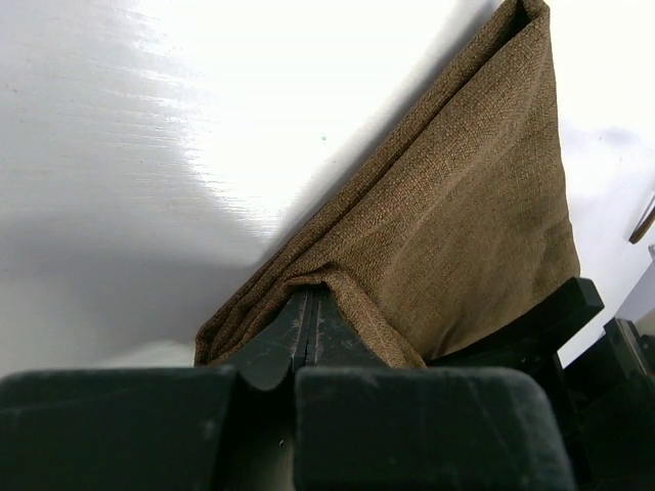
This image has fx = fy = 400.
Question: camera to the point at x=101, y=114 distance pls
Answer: The camera is 8.8 cm from the point at x=101, y=114.

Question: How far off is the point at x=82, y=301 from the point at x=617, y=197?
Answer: Close to 40.1 cm.

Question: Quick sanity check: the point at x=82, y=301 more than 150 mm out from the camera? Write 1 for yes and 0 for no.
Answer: 0

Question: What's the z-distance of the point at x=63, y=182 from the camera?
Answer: Roughly 9.0 cm.

